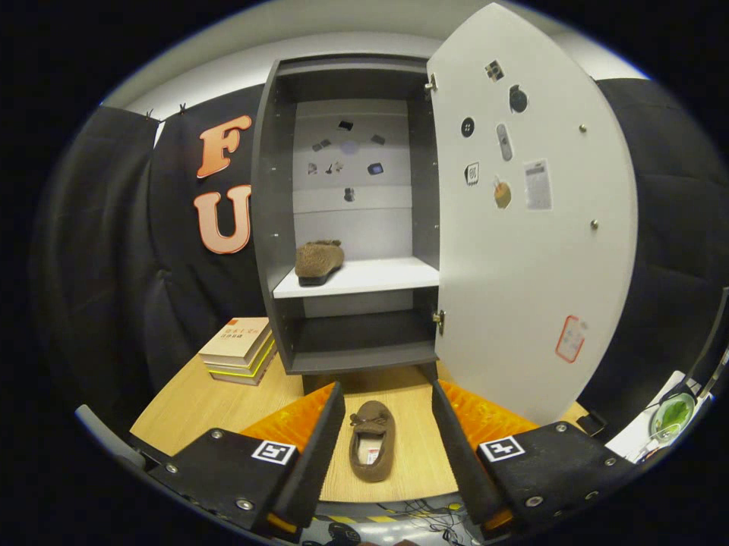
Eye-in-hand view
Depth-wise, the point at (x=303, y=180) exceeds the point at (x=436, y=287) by 153 mm.
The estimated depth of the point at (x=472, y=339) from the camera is 335 mm.
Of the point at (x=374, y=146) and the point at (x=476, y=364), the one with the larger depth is the point at (x=374, y=146).
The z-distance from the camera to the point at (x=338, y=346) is 520 mm.
